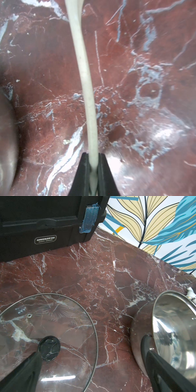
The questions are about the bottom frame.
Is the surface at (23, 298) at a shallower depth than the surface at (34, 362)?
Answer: nope
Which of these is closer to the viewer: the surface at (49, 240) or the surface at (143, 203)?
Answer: the surface at (49, 240)
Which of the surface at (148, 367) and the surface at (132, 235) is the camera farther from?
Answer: the surface at (132, 235)
